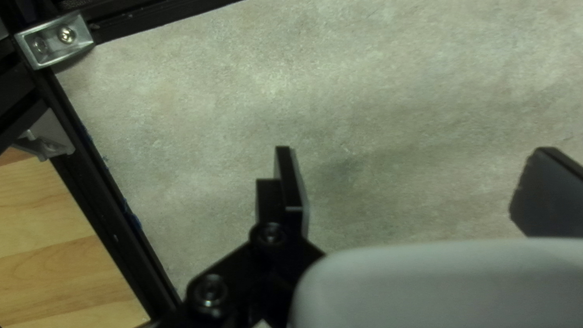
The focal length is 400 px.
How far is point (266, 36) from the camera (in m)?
0.22
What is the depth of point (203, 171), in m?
0.27
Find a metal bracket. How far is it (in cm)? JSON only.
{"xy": [56, 40], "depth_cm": 21.4}
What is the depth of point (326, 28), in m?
0.22
